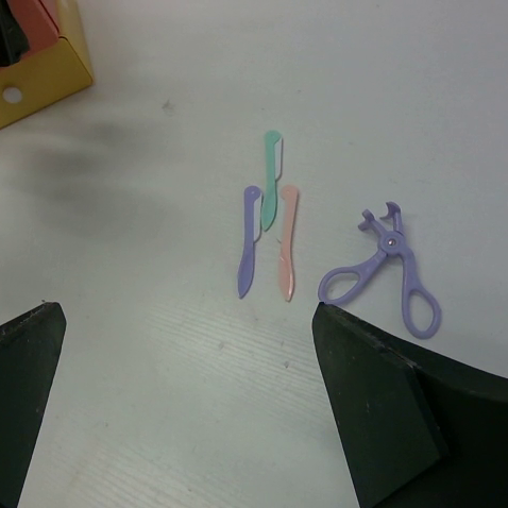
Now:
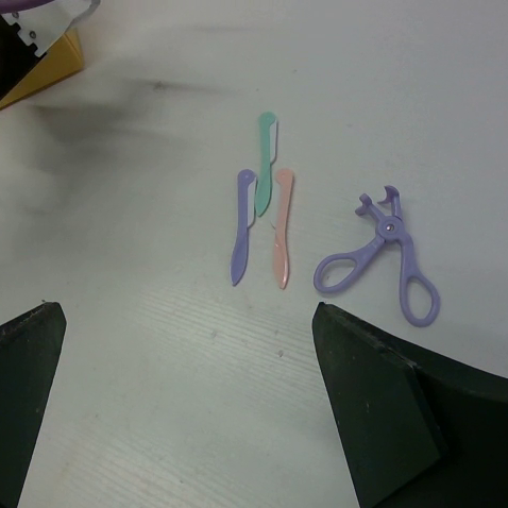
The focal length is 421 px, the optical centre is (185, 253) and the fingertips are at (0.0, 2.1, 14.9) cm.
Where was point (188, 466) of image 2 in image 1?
[196, 474]
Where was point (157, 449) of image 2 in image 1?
[166, 458]
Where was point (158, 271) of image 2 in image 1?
[167, 283]
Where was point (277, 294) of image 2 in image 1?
[283, 307]
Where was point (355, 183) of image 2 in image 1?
[358, 199]
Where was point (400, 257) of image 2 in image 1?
[402, 271]
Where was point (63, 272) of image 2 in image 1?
[73, 283]
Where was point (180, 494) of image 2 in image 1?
[188, 503]
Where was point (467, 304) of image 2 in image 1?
[467, 316]
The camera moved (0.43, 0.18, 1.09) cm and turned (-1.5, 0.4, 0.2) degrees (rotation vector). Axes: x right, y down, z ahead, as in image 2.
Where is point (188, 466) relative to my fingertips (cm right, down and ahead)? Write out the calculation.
Match in image 1: (196, 474)
Lens distortion: small
With the camera's turn undone = (196, 474) rotated by (1.5, -0.4, -0.2) degrees = (194, 460)
Parallax in x = 194 − 188 = 6 px, too small to triangulate
Depth by eye ≈ 29.4 cm
Right of the camera = (x − centre x) × depth / focal length = (188 − 185) × 29.4 / 421 = 0.2 cm
Down from the camera = (y − centre y) × depth / focal length = (466 − 253) × 29.4 / 421 = 14.9 cm
From the fingertips = (right, down, depth) − fingertips = (0.2, 14.9, 29.4) − (0.0, 2.1, 14.9) = (0.2, 12.8, 14.5) cm
If I closed now, would that point be between the fingertips? no
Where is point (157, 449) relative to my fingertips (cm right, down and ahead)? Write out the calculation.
Match in image 1: (166, 458)
Lens distortion: small
With the camera's turn undone = (166, 458) rotated by (1.5, -0.4, -0.2) degrees = (164, 445)
Parallax in x = 164 − 157 = 7 px, too small to triangulate
Depth by eye ≈ 30.5 cm
Right of the camera = (x − centre x) × depth / focal length = (157 − 185) × 30.5 / 421 = -2.0 cm
Down from the camera = (y − centre y) × depth / focal length = (449 − 253) × 30.5 / 421 = 14.2 cm
From the fingertips = (right, down, depth) − fingertips = (-2.0, 14.2, 30.5) − (0.0, 2.1, 14.9) = (-2.0, 12.1, 15.6) cm
If I closed now, would that point be between the fingertips? no
